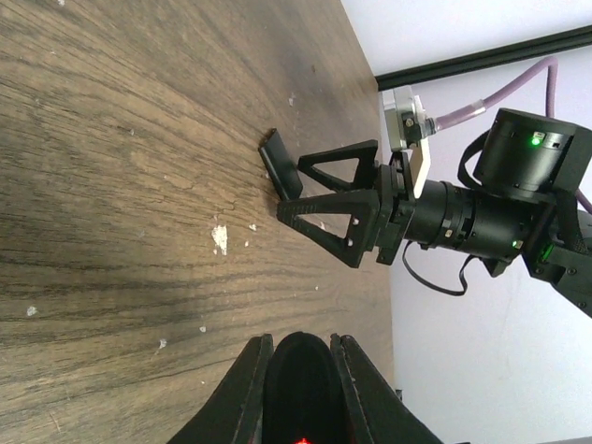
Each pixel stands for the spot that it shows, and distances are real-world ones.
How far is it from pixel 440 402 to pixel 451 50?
77.4 centimetres

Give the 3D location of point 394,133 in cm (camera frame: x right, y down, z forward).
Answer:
(7.4, -6.7, 27.5)

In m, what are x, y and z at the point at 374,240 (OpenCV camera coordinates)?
(0.061, 0.015, 0.286)

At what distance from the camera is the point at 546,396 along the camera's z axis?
2.268 ft

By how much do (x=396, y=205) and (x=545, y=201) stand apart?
11.9cm

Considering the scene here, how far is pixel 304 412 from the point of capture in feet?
0.20

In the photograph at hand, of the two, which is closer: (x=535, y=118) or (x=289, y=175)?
(x=535, y=118)

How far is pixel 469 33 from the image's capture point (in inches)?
30.05

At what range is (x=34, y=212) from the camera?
13.5 centimetres

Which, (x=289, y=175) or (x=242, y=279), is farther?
(x=289, y=175)

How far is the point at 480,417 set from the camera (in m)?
0.73

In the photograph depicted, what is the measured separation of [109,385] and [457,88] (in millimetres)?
916

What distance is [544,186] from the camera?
0.913 feet

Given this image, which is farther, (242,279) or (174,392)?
(242,279)

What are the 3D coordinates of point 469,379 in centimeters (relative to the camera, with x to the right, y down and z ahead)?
(35.9, 32.6, 74.8)

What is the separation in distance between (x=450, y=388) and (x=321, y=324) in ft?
1.74

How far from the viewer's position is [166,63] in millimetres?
209

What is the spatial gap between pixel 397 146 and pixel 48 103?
22.1 cm

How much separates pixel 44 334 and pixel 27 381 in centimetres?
1.6

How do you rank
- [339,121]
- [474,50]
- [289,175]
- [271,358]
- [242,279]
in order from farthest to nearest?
[474,50] > [339,121] > [289,175] > [242,279] > [271,358]

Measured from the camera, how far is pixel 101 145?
0.16 meters

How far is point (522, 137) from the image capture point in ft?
0.88

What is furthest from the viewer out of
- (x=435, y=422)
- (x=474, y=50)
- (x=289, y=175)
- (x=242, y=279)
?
(x=474, y=50)
